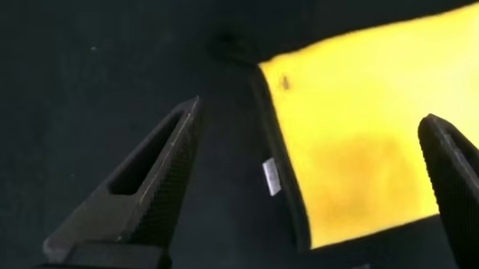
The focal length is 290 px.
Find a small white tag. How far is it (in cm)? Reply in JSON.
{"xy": [271, 178], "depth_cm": 21.1}
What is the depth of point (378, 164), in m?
0.193
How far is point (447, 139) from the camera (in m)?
0.106
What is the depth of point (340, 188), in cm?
18.9
